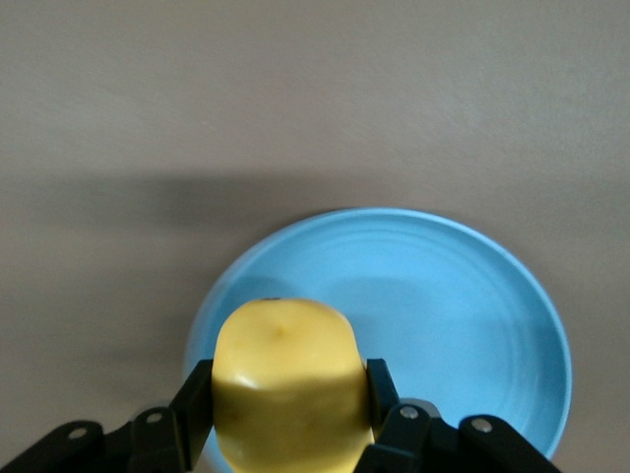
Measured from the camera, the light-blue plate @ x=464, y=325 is 7.9 inches away.
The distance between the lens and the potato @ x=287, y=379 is 5.0 inches.
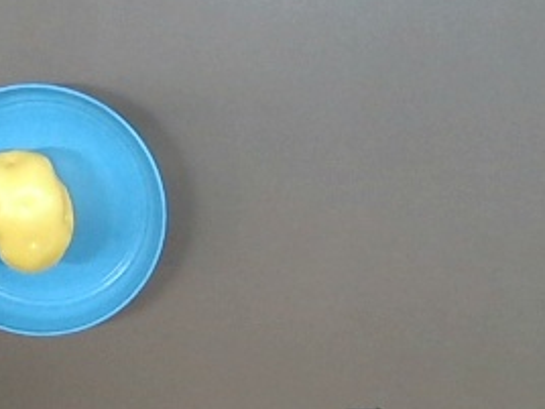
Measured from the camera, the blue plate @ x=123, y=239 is 23.8 inches away.
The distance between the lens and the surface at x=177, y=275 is 24.6 inches.
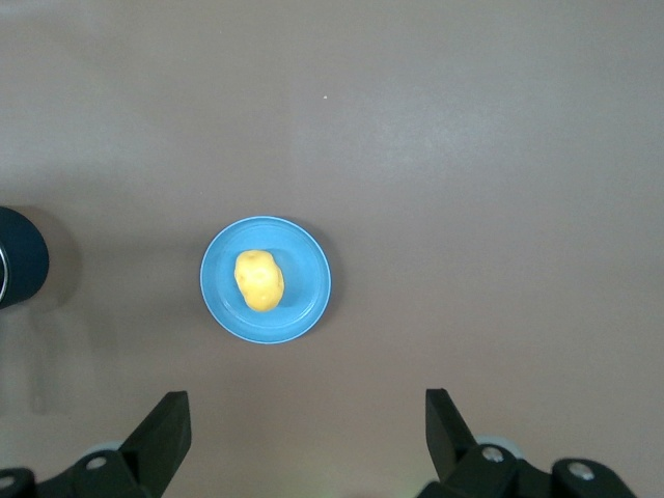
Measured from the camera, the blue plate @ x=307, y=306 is 24.3 inches away.
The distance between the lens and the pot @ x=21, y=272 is 22.6 inches.
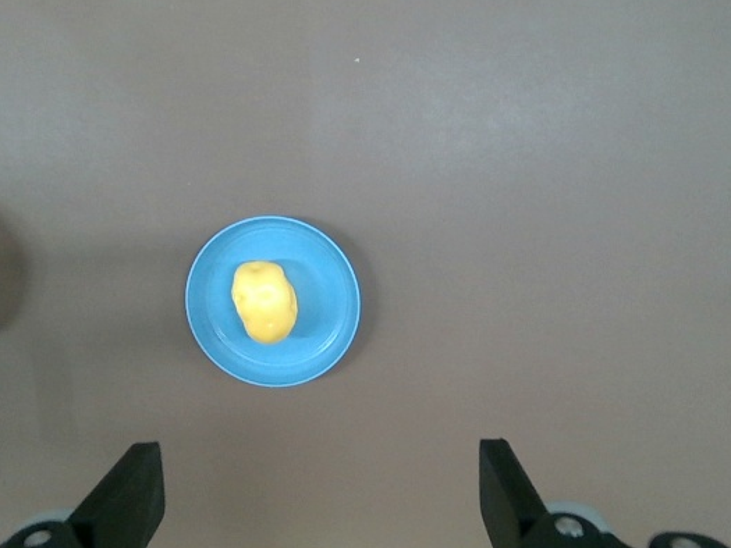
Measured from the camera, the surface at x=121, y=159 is 23.6 inches away.
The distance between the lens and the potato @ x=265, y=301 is 22.2 inches.
